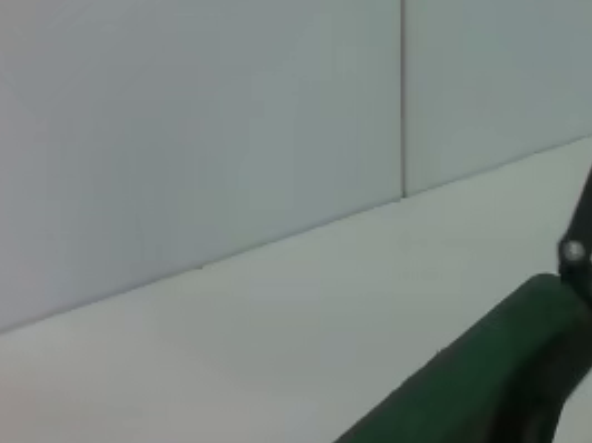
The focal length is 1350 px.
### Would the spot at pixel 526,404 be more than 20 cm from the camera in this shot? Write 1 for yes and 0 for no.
1

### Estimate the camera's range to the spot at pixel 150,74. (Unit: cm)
54.6 cm.

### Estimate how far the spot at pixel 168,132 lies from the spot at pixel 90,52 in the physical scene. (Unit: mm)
52 mm.

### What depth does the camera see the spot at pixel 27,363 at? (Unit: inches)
19.8 in.

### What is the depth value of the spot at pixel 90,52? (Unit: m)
0.523 m.

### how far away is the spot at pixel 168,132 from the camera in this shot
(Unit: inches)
22.0 in.

